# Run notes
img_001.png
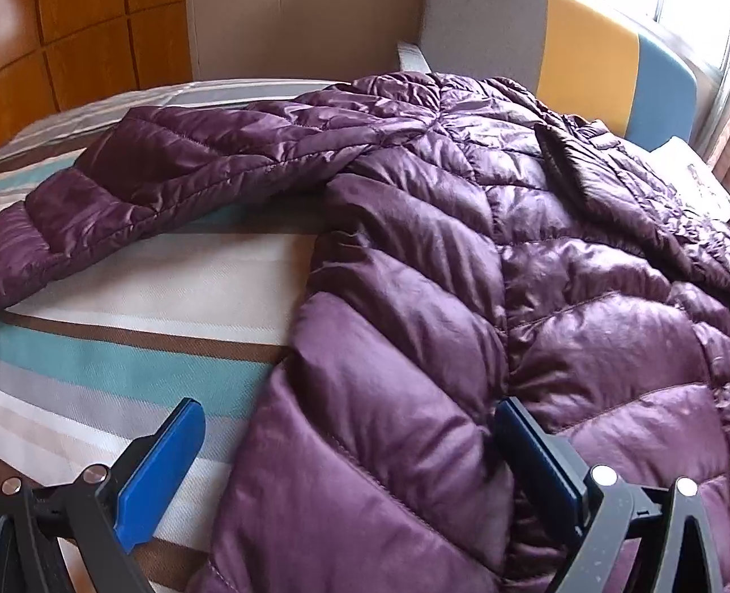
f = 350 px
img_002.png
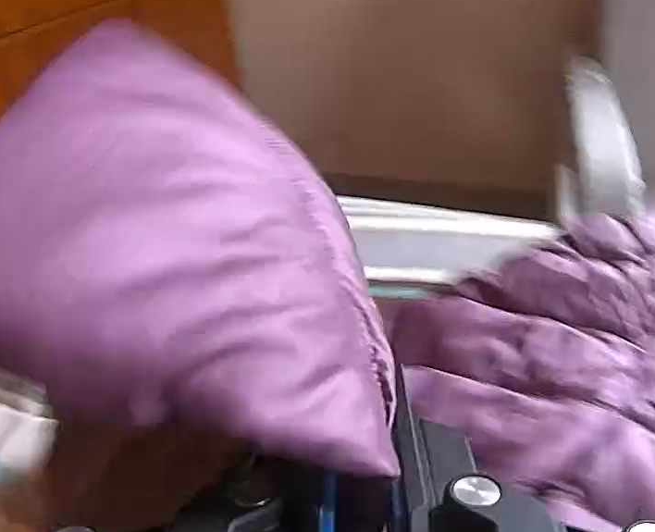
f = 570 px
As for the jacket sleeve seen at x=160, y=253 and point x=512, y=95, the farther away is point x=512, y=95.
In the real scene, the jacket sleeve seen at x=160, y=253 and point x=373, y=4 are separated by 1373 mm, point to point.
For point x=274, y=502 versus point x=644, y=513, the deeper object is point x=644, y=513.
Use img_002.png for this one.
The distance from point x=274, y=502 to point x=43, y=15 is 1107 mm.
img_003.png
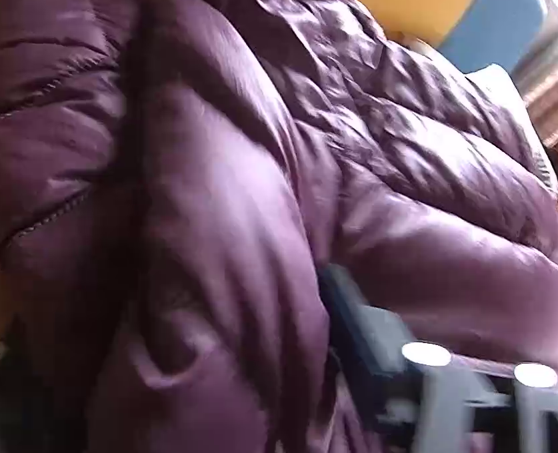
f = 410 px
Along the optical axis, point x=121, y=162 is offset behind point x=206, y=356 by 20 mm.
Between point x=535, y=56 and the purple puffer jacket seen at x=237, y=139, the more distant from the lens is point x=535, y=56.
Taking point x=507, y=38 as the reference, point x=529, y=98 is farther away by 333 mm.
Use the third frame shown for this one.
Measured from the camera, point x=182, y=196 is 84 mm away.
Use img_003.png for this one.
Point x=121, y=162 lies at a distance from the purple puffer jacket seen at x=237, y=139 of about 29 mm.
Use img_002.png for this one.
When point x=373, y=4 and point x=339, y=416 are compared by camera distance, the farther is point x=373, y=4.
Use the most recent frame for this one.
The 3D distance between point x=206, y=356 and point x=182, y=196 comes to 33 mm.
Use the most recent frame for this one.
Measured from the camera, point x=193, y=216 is 83 mm away.
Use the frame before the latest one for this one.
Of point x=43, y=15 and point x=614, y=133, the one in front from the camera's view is point x=614, y=133.
